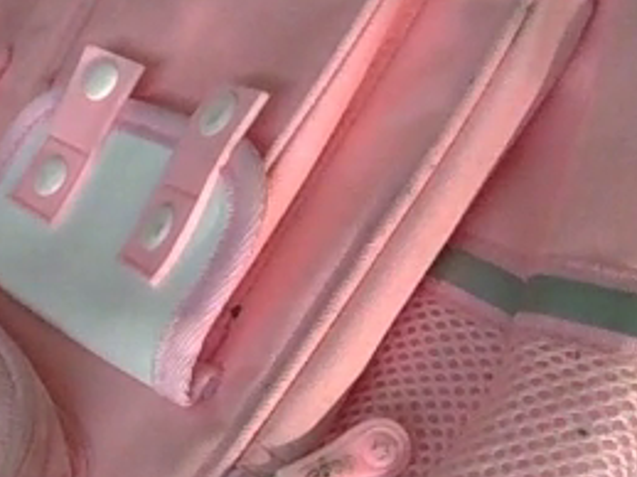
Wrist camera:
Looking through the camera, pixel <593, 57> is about 24.4 centimetres away.
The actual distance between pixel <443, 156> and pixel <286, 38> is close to 6.5 centimetres.
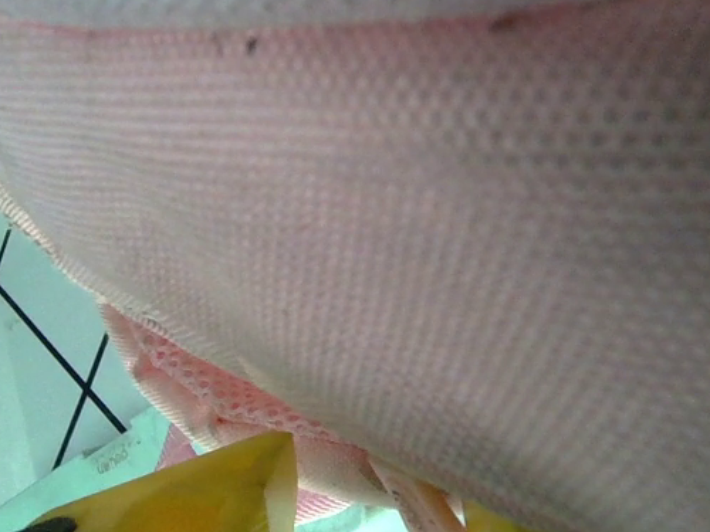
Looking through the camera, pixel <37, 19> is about 6.8 centimetres away.
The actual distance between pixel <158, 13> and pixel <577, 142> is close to 4.4 centimetres.
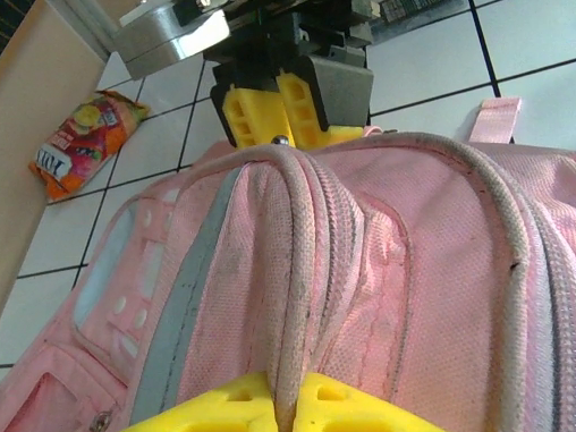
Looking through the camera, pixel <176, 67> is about 58.8 centimetres away.
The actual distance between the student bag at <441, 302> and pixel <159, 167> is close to 42.6 centimetres.
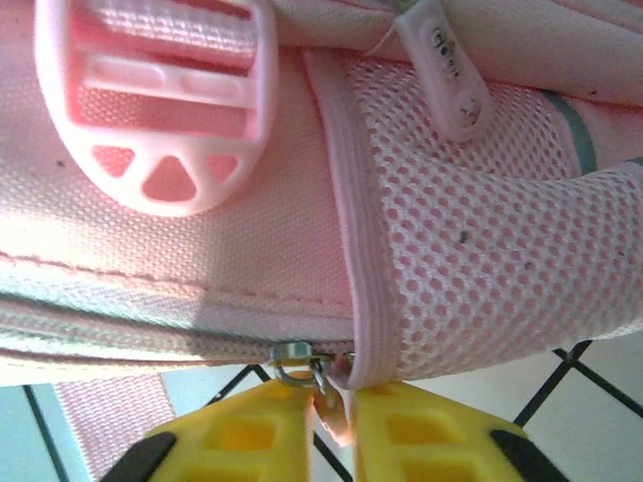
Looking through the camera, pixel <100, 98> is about 6.2 centimetres away.
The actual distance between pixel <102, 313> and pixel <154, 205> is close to 2.1 centimetres.
